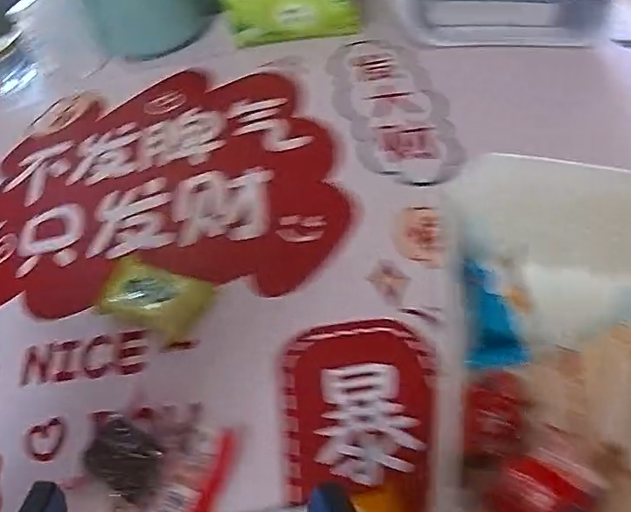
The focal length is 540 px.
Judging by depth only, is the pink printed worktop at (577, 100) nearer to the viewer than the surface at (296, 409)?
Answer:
No.
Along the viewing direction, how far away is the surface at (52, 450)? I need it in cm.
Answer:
27.7 cm.
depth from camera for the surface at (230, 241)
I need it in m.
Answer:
0.368 m.
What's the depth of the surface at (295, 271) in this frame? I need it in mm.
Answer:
346 mm.
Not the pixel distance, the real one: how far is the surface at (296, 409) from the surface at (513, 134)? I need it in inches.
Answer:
11.3 in.
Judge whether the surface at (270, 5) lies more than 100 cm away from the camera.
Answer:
No.
